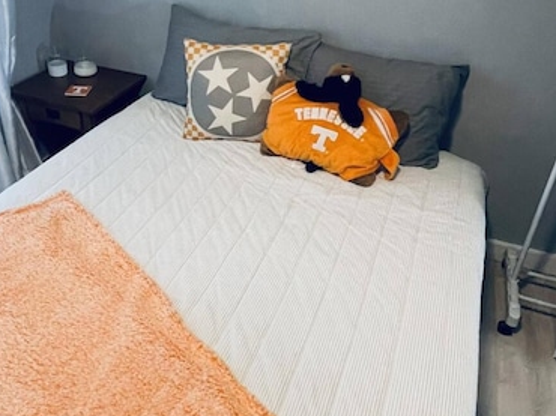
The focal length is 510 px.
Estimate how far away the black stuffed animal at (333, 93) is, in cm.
174.1
